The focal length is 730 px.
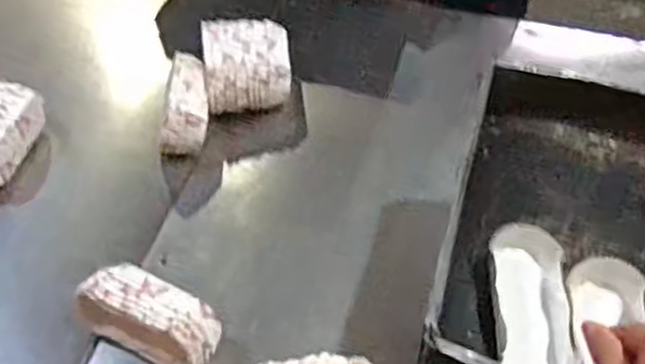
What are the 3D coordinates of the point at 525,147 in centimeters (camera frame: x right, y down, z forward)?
(21.2, -3.6, 75.7)

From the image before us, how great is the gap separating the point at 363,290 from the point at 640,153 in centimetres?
33.4

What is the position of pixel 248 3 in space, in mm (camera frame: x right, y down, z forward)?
(-124, -299, 1238)

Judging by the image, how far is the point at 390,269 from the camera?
31.55 inches

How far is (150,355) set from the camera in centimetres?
73.3

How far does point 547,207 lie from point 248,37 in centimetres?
52.4

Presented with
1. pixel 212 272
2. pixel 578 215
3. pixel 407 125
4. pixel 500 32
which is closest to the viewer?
pixel 578 215

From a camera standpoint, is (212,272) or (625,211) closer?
(625,211)

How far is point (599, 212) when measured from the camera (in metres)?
0.73

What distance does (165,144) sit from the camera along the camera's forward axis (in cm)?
94.3

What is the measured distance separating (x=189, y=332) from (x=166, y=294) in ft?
0.17

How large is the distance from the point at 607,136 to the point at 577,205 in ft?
0.35

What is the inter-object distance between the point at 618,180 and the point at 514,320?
22.9 cm

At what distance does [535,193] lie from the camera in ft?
2.39

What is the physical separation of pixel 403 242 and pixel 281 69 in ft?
1.07

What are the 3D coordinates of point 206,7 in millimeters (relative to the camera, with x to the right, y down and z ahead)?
(-195, -293, 1243)

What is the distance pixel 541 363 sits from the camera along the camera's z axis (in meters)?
0.60

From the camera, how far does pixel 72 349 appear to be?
2.546 feet

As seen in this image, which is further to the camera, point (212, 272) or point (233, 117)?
point (233, 117)

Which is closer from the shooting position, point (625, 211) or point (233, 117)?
point (625, 211)

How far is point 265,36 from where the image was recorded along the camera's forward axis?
1056mm

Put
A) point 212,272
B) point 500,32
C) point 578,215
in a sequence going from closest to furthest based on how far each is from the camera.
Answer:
point 578,215 < point 212,272 < point 500,32

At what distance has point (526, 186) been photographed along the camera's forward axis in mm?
732
